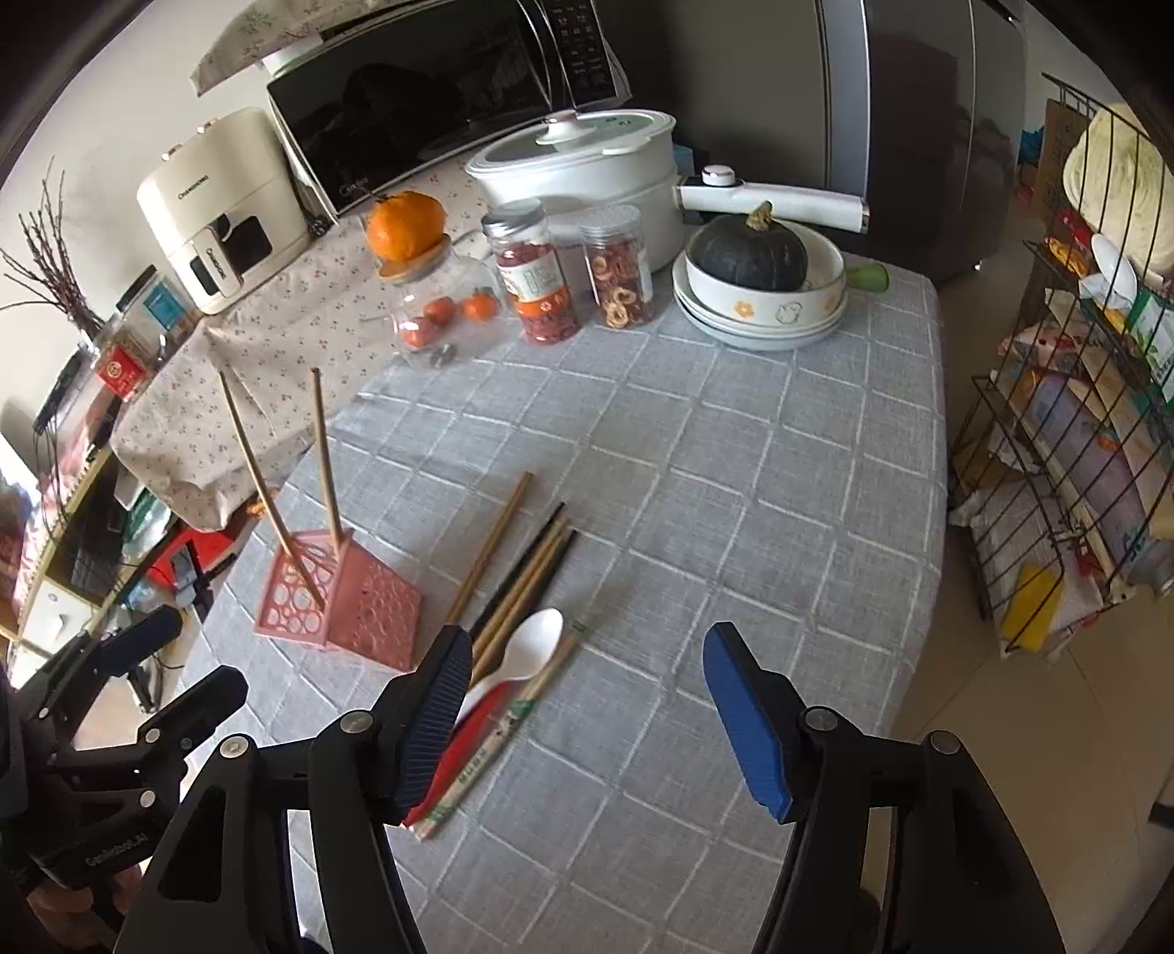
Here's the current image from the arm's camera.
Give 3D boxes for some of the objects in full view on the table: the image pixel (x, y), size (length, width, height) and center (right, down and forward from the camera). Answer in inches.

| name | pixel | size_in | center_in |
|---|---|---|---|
| pink plastic basket | [371, 612] | [3.3, 2.9, 3.9] | [-6.8, 3.5, 10.9] |

